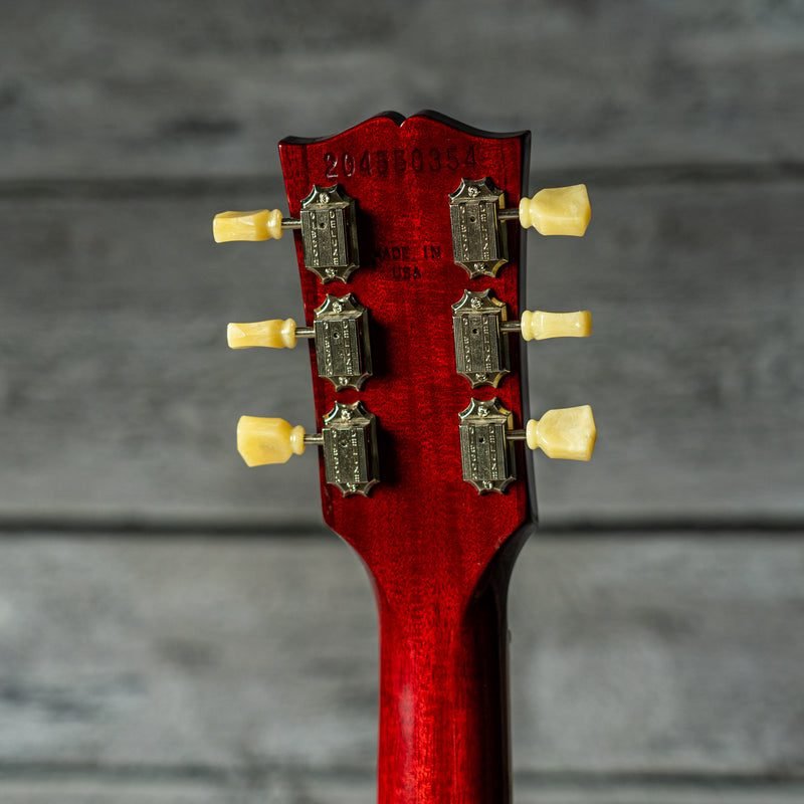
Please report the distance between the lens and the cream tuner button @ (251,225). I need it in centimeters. 47.5 cm
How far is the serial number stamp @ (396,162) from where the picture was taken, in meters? 0.457 m
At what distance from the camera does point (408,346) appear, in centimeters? 47.4 cm
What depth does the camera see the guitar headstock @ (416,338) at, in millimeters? 473 mm
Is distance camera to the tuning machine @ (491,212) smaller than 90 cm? Yes
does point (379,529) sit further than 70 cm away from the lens No
